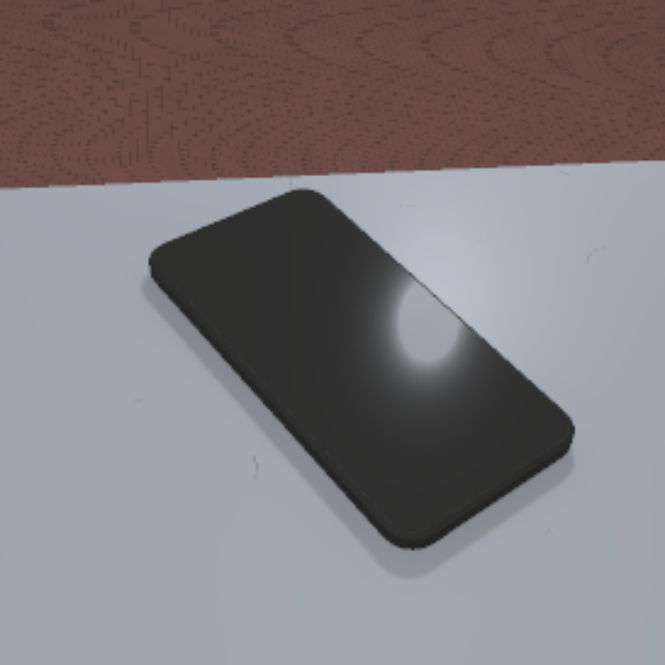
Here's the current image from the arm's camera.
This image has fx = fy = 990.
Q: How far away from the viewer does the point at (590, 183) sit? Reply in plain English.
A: I'd estimate 15.1 inches.
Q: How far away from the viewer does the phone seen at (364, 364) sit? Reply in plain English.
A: I'd estimate 12.0 inches.
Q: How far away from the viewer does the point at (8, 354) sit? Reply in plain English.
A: I'd estimate 12.6 inches.
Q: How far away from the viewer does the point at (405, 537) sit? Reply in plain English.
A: I'd estimate 10.4 inches.
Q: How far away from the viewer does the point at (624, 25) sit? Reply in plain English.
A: I'd estimate 82.1 inches.
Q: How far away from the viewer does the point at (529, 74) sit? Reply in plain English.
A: I'd estimate 76.5 inches.
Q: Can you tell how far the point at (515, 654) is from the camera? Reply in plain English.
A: 9.7 inches, roughly.
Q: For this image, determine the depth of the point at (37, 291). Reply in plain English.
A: That's 13.3 inches.
